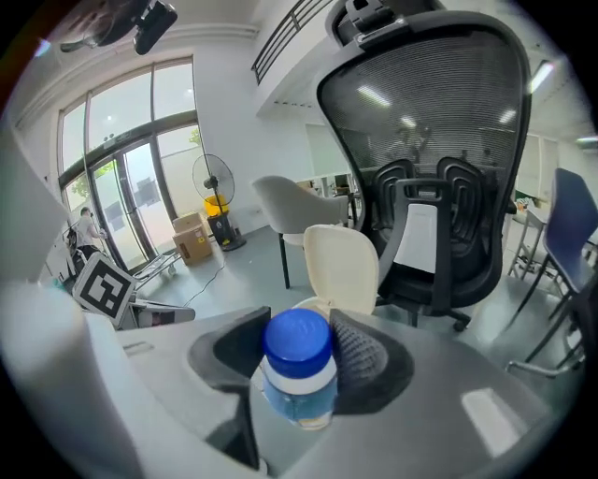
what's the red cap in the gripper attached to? The cap is blue, on a bottle.
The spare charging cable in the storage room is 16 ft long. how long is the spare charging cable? 16 ft
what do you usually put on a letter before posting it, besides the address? A postage stamp
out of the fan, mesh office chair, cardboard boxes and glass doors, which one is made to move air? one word Fan
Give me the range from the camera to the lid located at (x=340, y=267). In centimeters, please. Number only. 30.6
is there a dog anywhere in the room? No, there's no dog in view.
